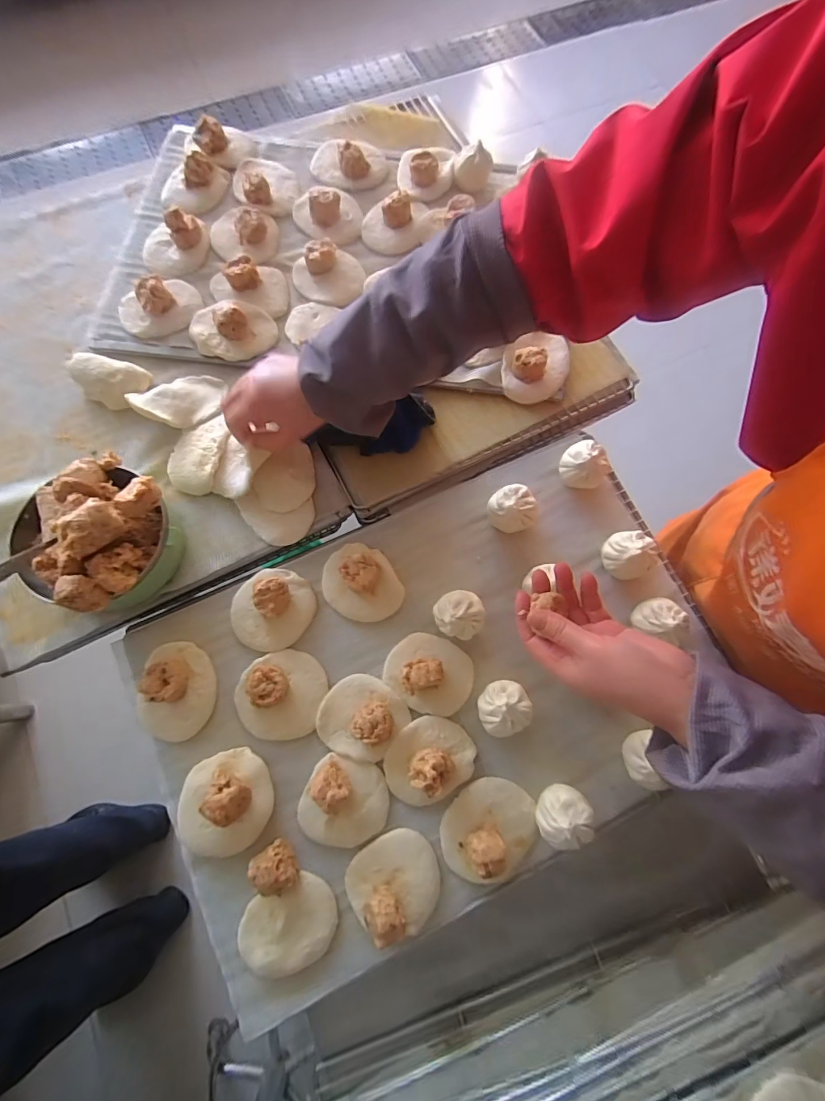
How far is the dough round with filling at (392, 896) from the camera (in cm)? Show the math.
Endpoints: (373, 840), (420, 932)
Real size ≈ 9.6 cm
Size in the image = √((420 - 373)² + (932 - 840)²) = 103 px
Focal length ≈ 440 px
Distance = focal length · real size / size in the image = 440 · 9.6 / 103 = 41.0 cm
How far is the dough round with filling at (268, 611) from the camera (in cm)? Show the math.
Endpoints: (230, 611), (316, 610)
Real size ≈ 9.3 cm
Size in the image = √((316 - 230)² + (611 - 610)²) = 86 px
Distance = focal length · real size / size in the image = 440 · 9.3 / 86 = 47.6 cm
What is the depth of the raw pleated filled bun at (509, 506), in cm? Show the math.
Endpoints: (486, 509), (537, 509)
Real size ≈ 5.9 cm
Size in the image = 537 - 486 = 51 px
Distance = focal length · real size / size in the image = 440 · 5.9 / 51 = 50.9 cm
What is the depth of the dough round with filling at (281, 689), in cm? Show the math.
Endpoints: (234, 690), (328, 690)
Real size ≈ 9.7 cm
Size in the image = 328 - 234 = 94 px
Distance = focal length · real size / size in the image = 440 · 9.7 / 94 = 45.4 cm
